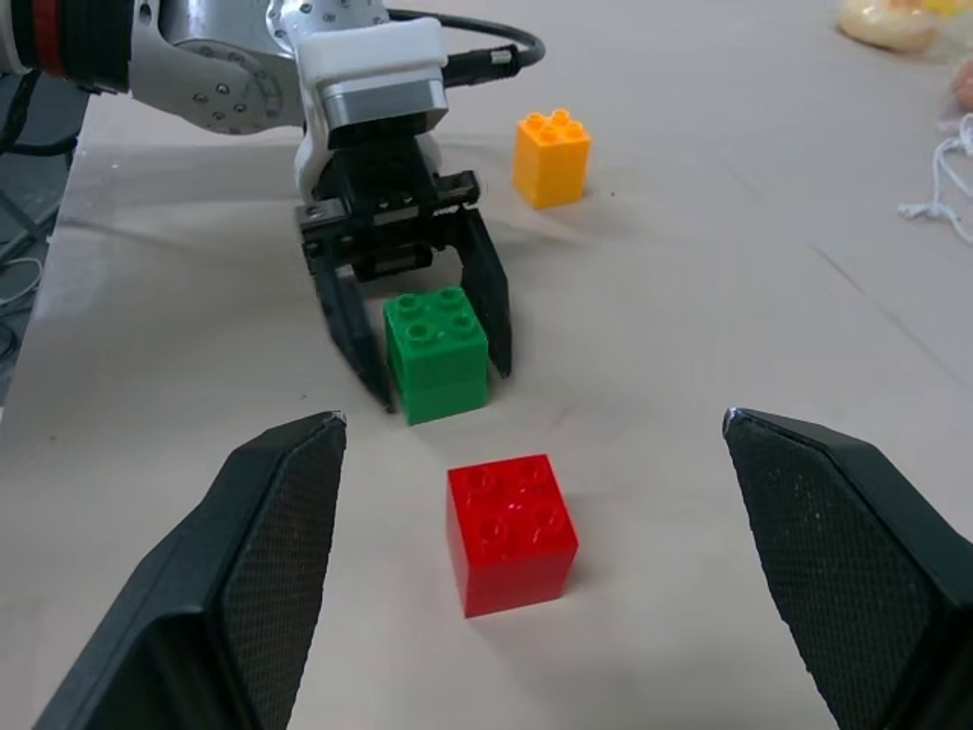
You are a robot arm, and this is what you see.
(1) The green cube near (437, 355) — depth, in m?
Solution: approx. 0.217m
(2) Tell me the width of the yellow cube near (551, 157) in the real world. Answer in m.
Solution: approx. 0.042m
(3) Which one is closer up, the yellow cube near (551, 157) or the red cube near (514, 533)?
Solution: the red cube
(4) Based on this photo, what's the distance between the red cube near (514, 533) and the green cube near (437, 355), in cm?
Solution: approx. 7.5cm
